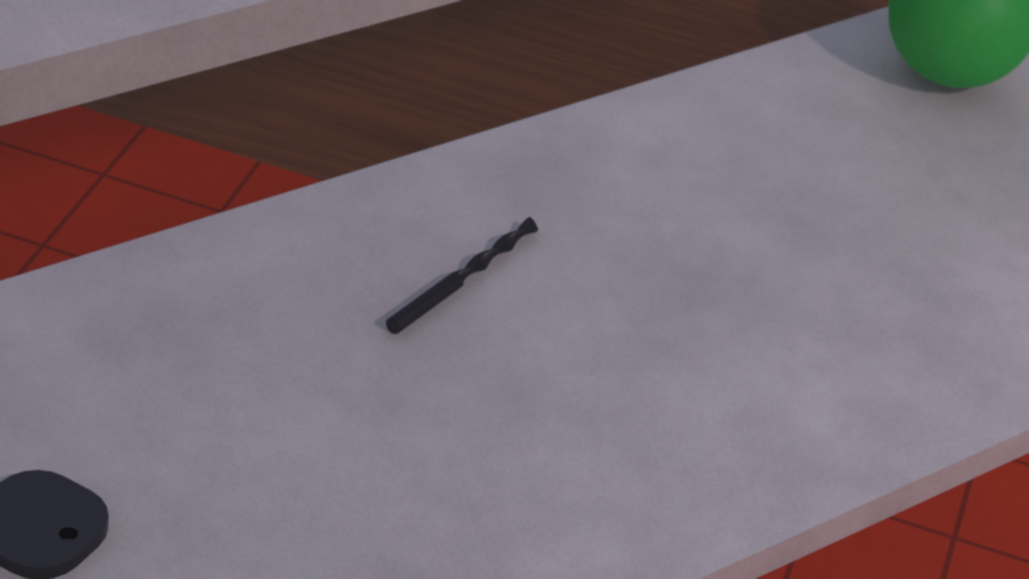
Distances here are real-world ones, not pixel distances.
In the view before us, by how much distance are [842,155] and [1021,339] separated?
0.266 feet

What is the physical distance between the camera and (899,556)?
1.768 ft

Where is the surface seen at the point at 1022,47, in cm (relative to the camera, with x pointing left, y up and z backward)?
(-14.1, 6.7, -65.8)

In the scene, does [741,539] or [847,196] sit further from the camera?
[847,196]

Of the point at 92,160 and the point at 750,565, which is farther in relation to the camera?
the point at 92,160

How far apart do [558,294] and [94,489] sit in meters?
0.131

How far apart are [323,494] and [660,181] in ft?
0.498

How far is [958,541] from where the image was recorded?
0.545 m

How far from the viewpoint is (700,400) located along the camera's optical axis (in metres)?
0.558

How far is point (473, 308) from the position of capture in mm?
574

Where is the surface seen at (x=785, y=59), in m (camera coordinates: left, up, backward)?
(-0.077, 0.066, -0.678)

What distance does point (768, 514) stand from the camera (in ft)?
1.742

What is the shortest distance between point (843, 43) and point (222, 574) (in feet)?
0.922

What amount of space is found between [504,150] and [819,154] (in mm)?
87

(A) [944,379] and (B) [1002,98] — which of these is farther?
(B) [1002,98]

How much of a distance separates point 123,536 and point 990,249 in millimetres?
246

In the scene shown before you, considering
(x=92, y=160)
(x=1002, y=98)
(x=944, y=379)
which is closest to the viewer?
(x=944, y=379)

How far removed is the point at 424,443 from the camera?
0.535 metres

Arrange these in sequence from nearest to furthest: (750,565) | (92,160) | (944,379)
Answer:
(750,565) → (944,379) → (92,160)

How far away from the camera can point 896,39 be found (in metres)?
0.666

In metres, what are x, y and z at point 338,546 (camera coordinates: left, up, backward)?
(0.038, -0.055, -0.507)

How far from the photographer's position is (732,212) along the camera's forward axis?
24.32 inches

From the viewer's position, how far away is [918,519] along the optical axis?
1.802 feet
